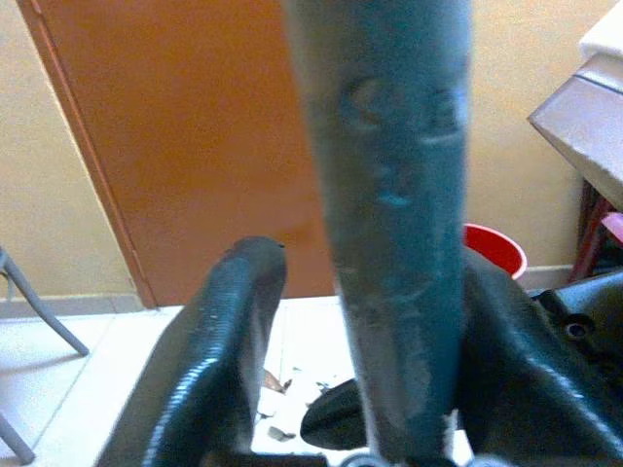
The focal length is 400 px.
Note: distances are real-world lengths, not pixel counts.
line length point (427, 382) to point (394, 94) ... 4.6 cm
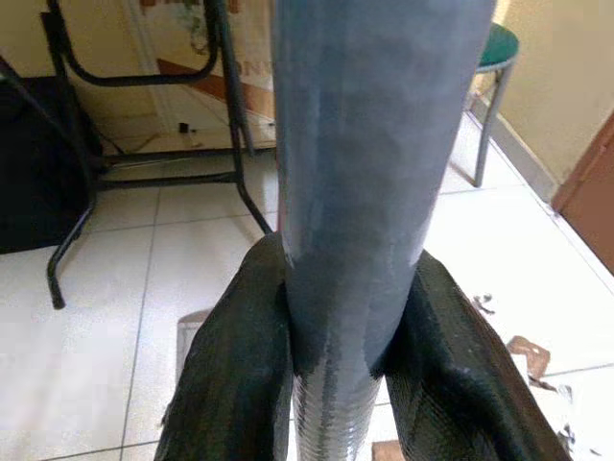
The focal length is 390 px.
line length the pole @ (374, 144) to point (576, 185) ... 118.6 cm
